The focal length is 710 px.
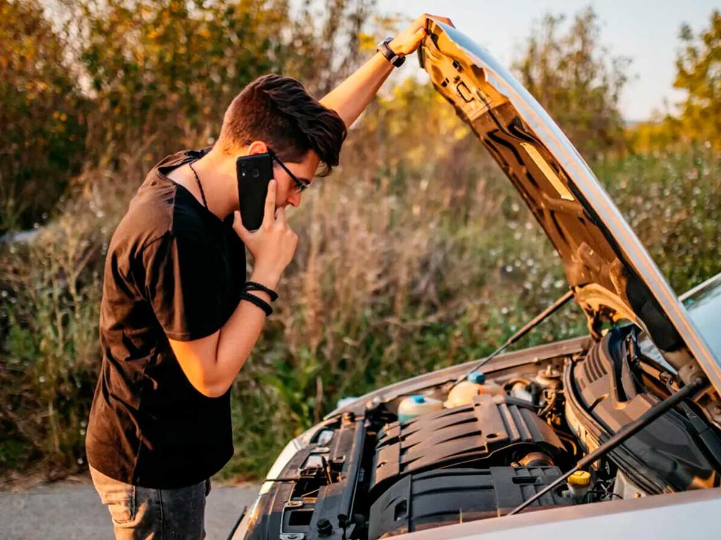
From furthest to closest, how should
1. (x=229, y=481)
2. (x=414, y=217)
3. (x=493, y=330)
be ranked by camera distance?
(x=414, y=217) > (x=493, y=330) > (x=229, y=481)

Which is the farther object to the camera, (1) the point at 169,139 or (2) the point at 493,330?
(1) the point at 169,139

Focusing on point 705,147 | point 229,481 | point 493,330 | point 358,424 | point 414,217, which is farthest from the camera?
point 705,147

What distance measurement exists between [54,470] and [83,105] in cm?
372

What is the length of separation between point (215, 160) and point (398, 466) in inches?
43.5

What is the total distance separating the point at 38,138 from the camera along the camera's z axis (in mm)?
6461

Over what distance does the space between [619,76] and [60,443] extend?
8.52 metres

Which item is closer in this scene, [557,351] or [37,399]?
[557,351]

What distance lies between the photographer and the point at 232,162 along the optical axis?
6.49ft

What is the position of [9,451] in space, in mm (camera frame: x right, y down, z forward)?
(-2230, 1154, 4500)

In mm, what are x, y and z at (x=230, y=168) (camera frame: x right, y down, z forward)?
(-362, -284, 1975)

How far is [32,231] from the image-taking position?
242 inches

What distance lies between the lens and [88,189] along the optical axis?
6012mm

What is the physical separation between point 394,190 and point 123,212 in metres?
2.82

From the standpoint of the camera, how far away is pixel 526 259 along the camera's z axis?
6176 mm

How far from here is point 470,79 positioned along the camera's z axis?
82.7 inches

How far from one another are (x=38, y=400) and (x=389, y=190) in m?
4.03

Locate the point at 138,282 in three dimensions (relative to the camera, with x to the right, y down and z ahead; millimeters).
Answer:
(-585, 34, 1866)

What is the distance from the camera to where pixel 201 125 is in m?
6.98

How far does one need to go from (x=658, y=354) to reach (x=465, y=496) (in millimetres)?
951

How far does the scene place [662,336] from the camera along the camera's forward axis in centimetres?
181

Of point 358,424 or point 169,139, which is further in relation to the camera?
point 169,139

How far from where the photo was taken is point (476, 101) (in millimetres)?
2244
